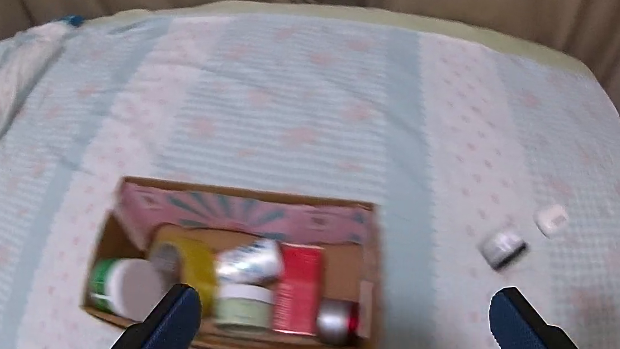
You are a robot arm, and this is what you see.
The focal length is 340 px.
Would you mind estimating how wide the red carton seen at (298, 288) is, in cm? About 5 cm.
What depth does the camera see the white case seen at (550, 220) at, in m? About 0.45 m from the camera.
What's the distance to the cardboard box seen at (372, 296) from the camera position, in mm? Close to 312 mm.
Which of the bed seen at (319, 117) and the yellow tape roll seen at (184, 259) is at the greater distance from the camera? Looks like the bed.
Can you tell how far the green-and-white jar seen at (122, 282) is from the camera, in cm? Around 28 cm.
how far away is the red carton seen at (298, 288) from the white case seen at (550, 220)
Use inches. Looks like 15 in.
